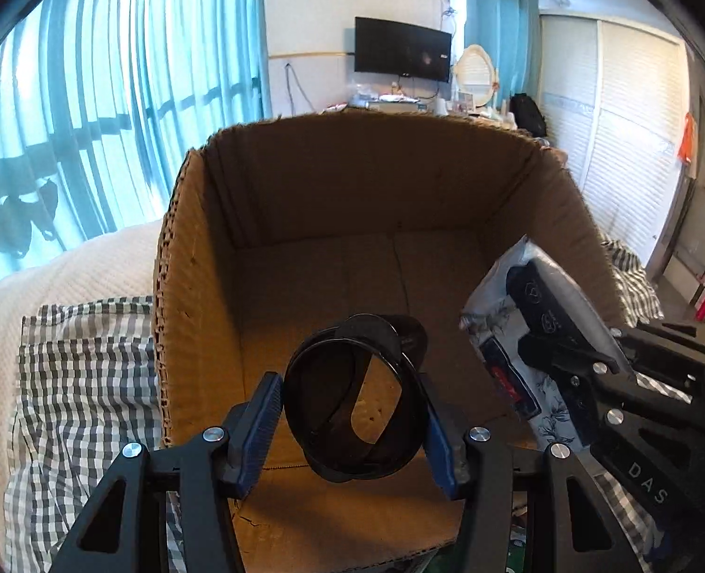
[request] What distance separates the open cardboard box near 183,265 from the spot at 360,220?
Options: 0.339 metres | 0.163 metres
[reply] 0.163 metres
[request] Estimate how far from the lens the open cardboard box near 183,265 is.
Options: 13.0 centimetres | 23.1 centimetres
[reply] 13.0 centimetres
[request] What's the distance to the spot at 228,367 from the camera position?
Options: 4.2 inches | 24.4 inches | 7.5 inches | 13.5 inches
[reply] 7.5 inches
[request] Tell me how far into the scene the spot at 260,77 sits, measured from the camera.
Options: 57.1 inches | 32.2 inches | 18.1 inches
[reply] 57.1 inches
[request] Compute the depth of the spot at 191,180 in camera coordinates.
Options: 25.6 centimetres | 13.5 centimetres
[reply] 13.5 centimetres
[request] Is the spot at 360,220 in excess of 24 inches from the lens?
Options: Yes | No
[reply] No
